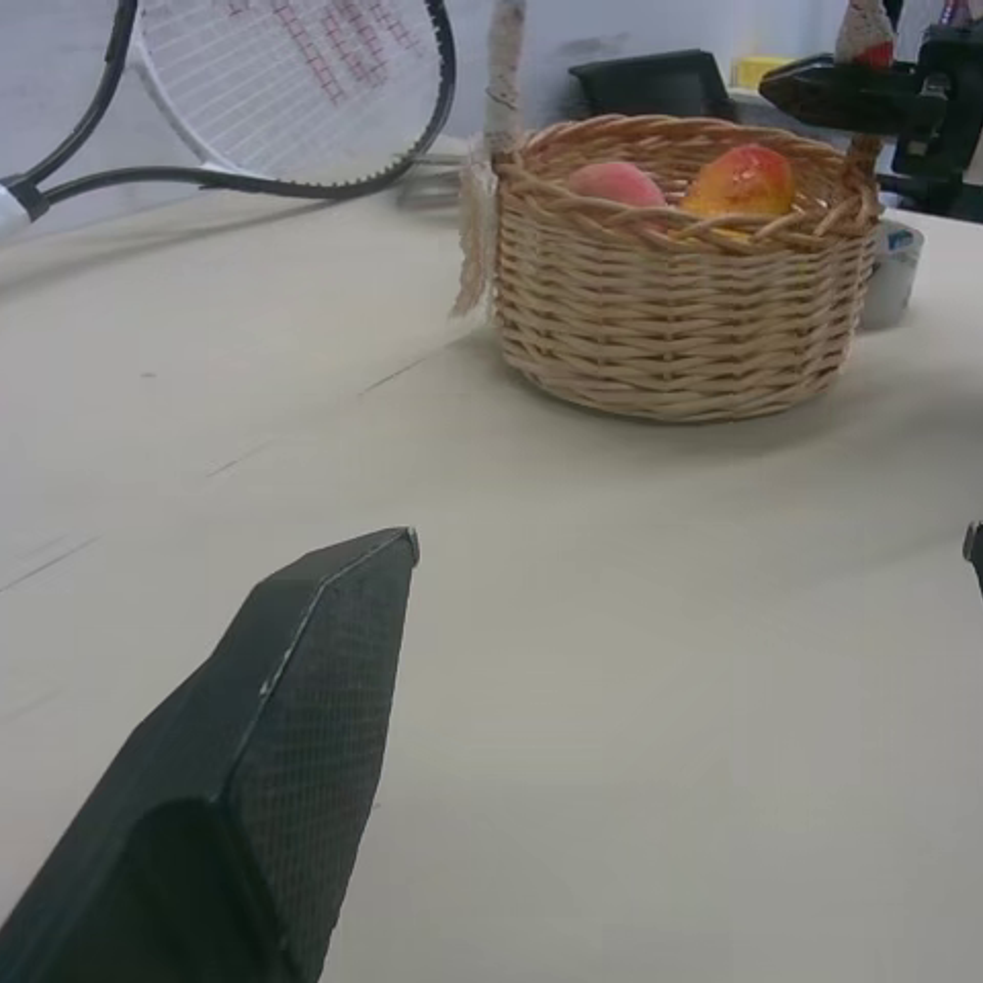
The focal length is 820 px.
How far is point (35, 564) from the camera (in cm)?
30.7
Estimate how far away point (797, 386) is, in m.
0.403
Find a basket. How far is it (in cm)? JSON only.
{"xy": [668, 316], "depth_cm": 36.2}
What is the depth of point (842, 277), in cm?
38.2
